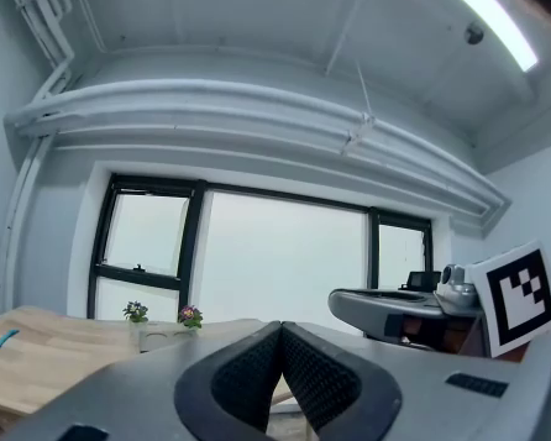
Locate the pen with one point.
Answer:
(5,337)

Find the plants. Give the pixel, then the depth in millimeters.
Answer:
(137,310), 618 millimeters

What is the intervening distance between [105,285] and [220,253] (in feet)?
3.675

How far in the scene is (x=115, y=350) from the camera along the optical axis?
44.2 centimetres

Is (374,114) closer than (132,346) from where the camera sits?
No

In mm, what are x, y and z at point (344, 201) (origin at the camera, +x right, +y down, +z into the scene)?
(656, -183, 1730)

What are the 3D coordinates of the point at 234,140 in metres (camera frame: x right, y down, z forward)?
(-0.314, -0.619, 1.364)

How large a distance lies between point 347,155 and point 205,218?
1268 mm

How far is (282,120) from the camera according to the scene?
112.2 centimetres

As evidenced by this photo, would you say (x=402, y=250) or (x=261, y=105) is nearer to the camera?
(x=261, y=105)

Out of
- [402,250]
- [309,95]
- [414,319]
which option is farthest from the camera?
[402,250]

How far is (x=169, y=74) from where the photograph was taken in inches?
53.78

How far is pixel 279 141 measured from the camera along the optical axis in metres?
1.349

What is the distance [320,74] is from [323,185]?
128.6 cm

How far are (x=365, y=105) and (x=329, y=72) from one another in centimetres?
51.0

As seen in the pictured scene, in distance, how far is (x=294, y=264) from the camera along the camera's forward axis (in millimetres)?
1584

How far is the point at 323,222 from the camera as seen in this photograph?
171.7 cm

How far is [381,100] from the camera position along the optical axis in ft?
5.775

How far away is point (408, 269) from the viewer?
1.733 m
